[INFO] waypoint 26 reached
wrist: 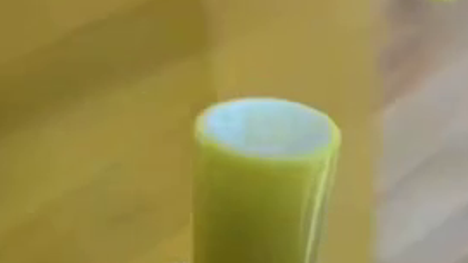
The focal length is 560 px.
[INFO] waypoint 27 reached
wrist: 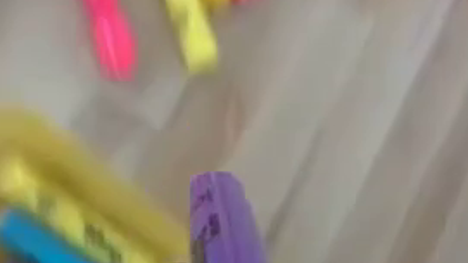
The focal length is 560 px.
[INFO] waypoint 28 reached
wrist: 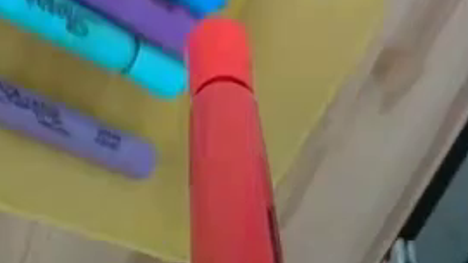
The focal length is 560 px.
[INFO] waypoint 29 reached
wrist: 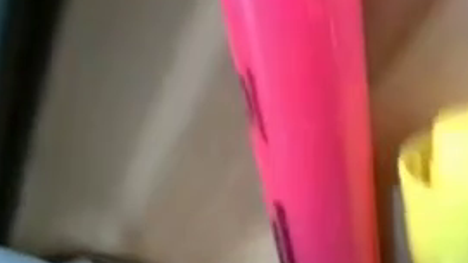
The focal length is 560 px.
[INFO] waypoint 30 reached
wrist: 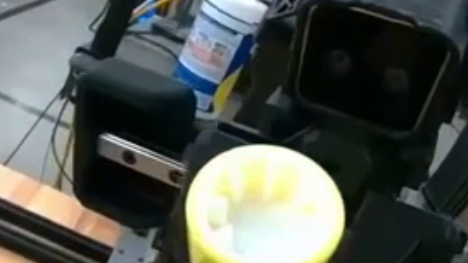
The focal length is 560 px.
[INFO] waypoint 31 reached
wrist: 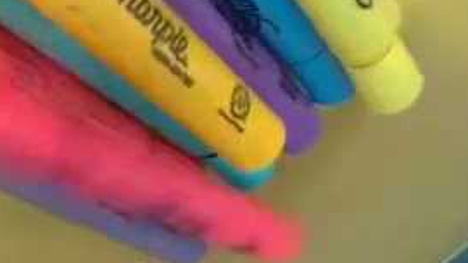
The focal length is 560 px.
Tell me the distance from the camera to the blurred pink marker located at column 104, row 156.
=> Its depth is about 126 millimeters.
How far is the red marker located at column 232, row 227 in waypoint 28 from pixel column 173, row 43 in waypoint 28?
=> Roughly 134 millimeters in a straight line.
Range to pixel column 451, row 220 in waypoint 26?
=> It's 314 millimeters away.
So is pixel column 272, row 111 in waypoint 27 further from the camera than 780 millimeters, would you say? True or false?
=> false
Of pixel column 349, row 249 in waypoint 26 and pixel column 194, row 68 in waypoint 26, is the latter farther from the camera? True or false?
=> false
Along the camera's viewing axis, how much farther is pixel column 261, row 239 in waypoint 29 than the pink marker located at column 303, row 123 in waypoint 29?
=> My estimate is 31 millimeters.
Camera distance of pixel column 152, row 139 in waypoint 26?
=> Pixel column 152, row 139 in waypoint 26 sits about 190 millimeters away.
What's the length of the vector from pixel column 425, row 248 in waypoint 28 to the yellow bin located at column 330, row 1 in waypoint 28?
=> It's about 246 millimeters.
